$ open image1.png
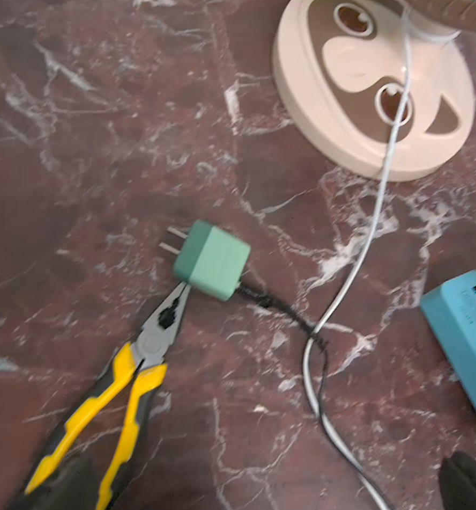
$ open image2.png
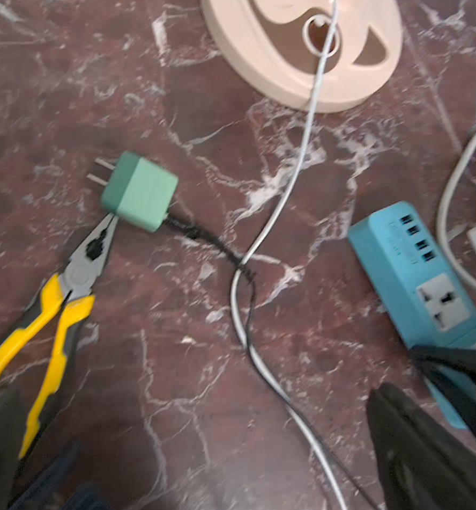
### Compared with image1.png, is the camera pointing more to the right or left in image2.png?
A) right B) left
A)

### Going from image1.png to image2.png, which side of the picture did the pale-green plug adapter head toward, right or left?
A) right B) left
B)

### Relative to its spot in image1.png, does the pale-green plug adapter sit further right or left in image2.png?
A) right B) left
B)

